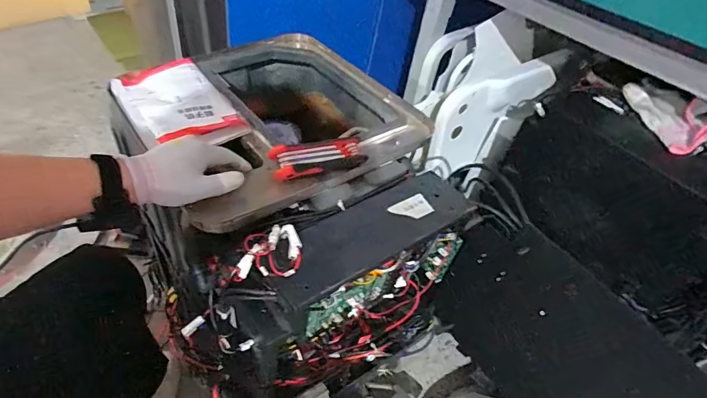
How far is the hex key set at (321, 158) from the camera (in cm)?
55.0
